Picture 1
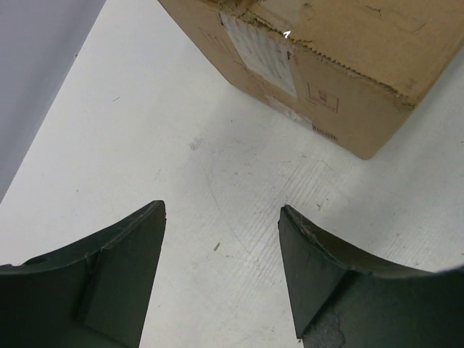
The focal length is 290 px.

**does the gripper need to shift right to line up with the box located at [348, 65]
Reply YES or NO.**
YES.

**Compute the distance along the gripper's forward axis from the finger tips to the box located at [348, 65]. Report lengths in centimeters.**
Approx. 4.0 cm.

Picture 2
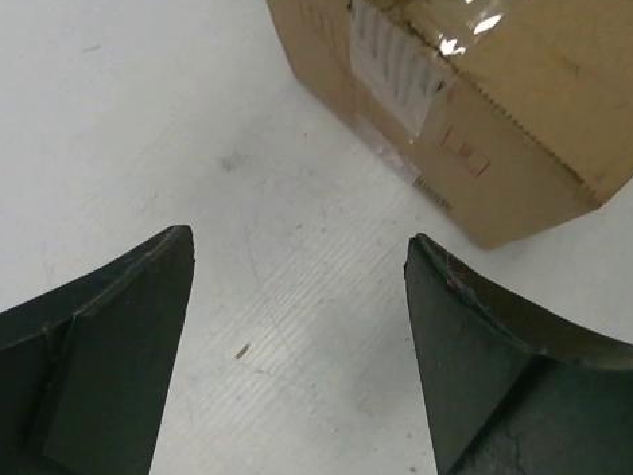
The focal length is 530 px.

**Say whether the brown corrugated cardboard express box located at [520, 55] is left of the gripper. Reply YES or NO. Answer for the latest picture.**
NO.

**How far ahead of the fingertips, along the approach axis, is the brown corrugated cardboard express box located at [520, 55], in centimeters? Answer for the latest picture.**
Approx. 6.0 cm.

